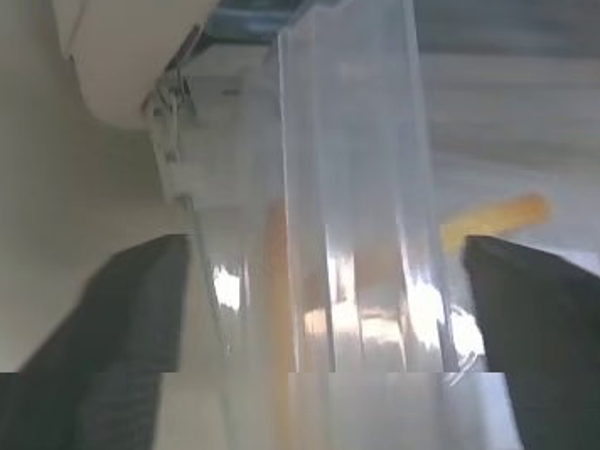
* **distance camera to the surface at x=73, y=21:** 151 mm
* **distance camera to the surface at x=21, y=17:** 158 mm
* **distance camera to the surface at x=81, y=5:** 146 mm
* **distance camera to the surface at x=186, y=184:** 156 mm
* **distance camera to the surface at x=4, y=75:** 153 mm
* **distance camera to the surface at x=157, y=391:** 89 mm
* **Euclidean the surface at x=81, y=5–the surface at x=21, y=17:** 23 mm
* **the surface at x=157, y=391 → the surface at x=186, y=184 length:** 75 mm
